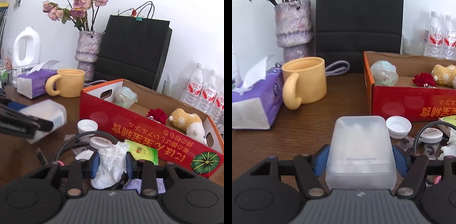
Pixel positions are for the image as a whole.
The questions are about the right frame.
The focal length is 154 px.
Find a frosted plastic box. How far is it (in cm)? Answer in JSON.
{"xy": [359, 153], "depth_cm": 12.5}
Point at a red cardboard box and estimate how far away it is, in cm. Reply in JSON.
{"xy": [423, 103], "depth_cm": 24.3}
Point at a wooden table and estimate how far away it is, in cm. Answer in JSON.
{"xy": [301, 127], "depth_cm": 24.7}
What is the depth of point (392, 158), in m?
0.119
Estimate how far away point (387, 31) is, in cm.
39.5
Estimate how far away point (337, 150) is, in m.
0.128
